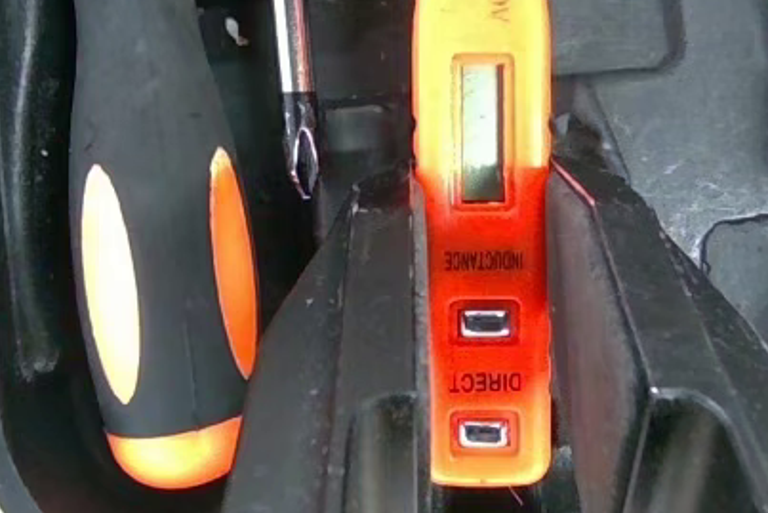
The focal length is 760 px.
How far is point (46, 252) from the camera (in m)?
0.099
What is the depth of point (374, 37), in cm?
11.6
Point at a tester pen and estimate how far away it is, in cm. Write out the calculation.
Position in the image: (481, 67)
Opposite edges: (414, 85), (549, 85)
Span in pixels = 549 - 414 = 135 px
Real span ≈ 1.6 cm
Distance from the camera = focal length × real span / span in pixels = 760 × 1.6 / 135 = 9.0 cm
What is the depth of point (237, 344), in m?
0.096
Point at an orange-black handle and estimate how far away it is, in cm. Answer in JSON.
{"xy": [155, 260], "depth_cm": 9.4}
